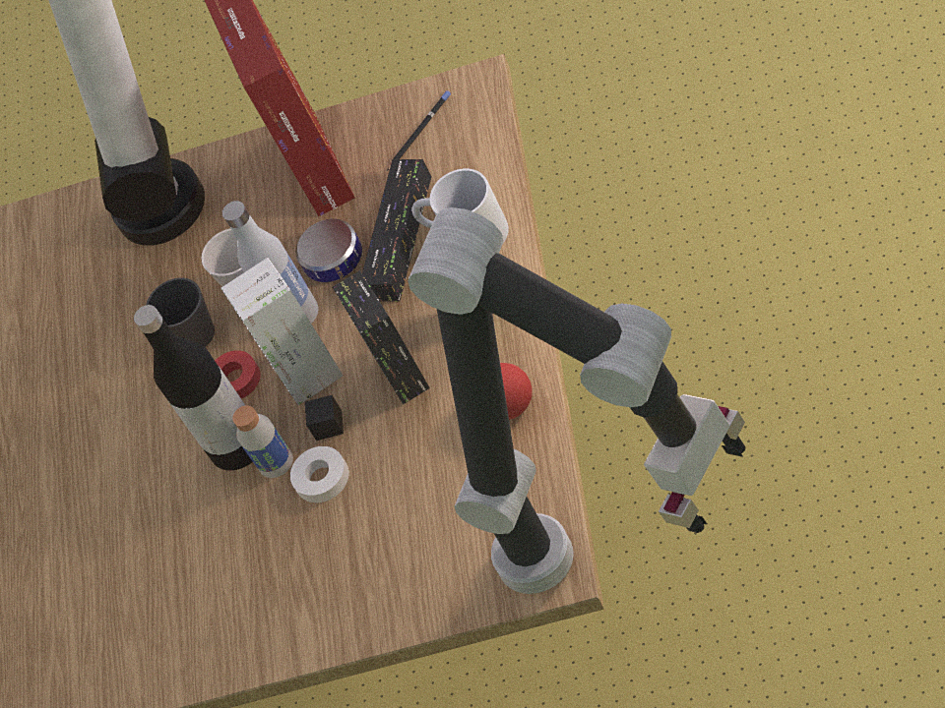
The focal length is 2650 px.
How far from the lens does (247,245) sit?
335.3cm

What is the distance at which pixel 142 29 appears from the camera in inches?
191.70

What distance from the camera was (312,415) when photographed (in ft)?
10.99

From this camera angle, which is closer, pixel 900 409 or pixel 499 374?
pixel 499 374

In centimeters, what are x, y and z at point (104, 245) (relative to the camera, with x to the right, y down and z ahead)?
(-51.0, -15.1, 367.2)

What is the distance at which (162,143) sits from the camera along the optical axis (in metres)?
3.60

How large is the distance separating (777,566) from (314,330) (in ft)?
2.91

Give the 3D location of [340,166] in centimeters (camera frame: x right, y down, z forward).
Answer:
(-18.0, -25.6, 360.7)

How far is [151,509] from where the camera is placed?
3392 mm

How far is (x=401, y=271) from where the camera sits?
3.46 metres

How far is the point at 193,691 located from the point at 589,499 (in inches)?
37.92

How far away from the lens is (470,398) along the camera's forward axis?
280.4 cm

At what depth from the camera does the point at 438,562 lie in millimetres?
3216

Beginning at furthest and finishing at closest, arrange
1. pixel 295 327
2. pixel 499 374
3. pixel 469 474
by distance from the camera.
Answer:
1. pixel 295 327
2. pixel 469 474
3. pixel 499 374

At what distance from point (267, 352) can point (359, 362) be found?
0.15 metres

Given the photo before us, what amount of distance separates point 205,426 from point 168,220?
1.384 feet
